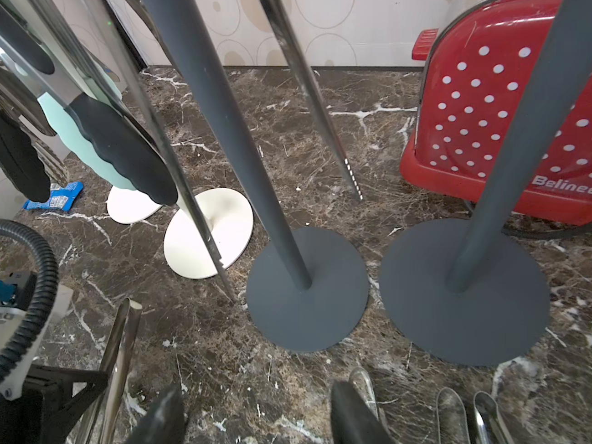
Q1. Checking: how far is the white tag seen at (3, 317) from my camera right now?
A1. About 21.4 centimetres.

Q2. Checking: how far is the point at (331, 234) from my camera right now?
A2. About 38.0 centimetres.

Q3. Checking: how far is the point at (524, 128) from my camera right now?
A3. About 16.3 centimetres.

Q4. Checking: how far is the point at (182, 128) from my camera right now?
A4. About 57.4 centimetres.

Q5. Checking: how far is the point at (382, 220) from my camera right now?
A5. About 37.9 centimetres.

